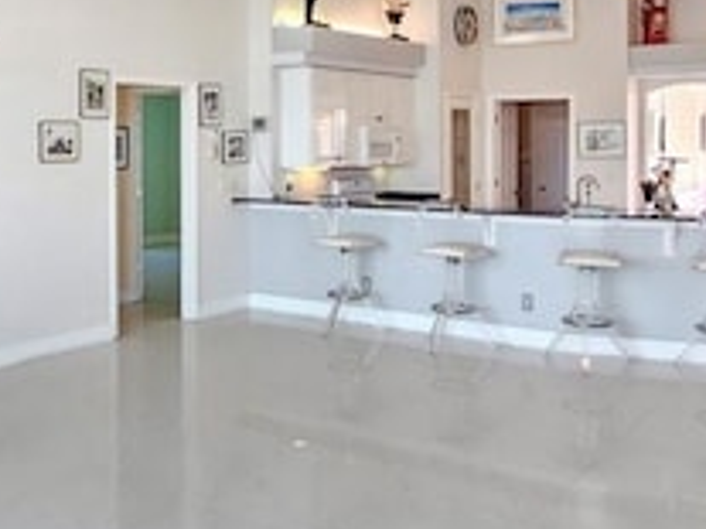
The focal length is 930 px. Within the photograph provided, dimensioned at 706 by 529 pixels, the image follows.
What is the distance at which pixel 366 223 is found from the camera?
8449 mm

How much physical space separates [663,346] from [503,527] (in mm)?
3675

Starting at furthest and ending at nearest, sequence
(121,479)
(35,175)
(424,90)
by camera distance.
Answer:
1. (424,90)
2. (35,175)
3. (121,479)

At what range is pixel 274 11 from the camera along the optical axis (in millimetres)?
8751

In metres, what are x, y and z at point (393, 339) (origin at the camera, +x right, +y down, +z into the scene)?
(0.28, 0.59, 7.82)

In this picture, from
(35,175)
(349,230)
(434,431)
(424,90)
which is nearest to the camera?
(434,431)

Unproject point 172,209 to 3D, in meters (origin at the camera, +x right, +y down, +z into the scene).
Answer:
(-2.59, -0.78, 12.86)

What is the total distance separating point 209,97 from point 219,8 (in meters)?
0.84

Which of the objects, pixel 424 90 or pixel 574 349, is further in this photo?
pixel 424 90

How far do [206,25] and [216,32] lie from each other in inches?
6.4

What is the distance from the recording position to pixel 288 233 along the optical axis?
877cm

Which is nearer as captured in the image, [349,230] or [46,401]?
[46,401]

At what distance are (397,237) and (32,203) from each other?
321cm

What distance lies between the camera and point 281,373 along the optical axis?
6.62 metres

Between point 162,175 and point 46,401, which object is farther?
point 162,175

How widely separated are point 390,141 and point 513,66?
7.70 feet

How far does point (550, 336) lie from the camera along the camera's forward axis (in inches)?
303

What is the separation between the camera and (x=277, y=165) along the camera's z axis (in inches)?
357

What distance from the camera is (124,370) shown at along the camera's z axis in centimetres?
652

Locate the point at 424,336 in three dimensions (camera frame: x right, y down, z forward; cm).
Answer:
(54, 57, 802)

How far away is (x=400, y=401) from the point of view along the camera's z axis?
6.06 metres

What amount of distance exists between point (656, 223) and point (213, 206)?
3709 mm

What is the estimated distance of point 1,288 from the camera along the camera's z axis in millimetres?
6424
